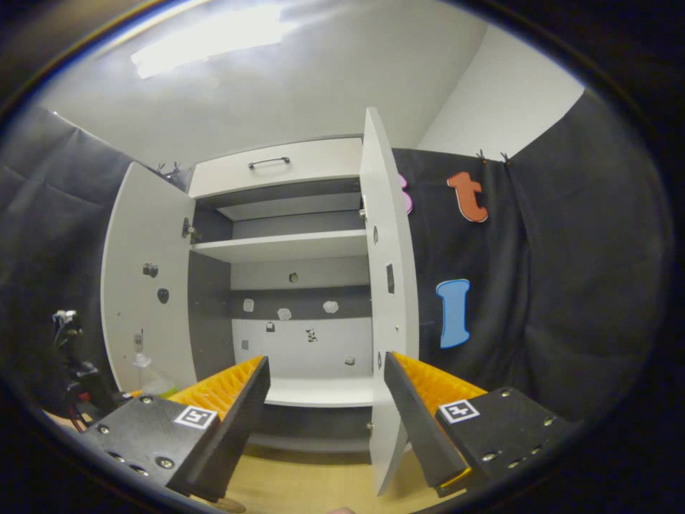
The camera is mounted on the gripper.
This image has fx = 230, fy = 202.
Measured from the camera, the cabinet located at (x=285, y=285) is 31.1 inches away.
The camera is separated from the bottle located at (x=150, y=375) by 11.4 inches.
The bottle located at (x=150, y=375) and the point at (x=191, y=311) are 9.8 inches apart.
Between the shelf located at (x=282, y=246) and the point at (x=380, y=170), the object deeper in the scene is the shelf located at (x=282, y=246).
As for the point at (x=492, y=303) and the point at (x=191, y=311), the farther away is the point at (x=492, y=303).
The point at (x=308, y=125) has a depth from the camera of 76.6 inches.
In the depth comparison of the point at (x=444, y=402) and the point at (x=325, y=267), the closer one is the point at (x=444, y=402).
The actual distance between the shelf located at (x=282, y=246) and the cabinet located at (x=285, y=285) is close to 9.4 inches.
